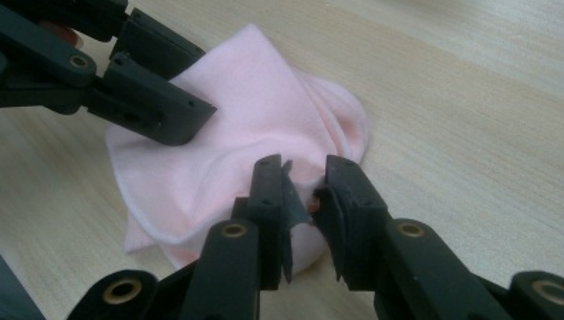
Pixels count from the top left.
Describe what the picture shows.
Two black robot grippers are at a crumpled light pink cloth on a pale wood-grain table.

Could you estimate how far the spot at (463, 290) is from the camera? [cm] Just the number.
5.1

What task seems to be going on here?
Handling or folding a cloth

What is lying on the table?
A crumpled pink cloth

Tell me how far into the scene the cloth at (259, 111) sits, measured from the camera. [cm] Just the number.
10.8

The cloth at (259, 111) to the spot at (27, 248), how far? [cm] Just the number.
12.8

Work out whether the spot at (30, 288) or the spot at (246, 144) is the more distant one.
spot at (30, 288)

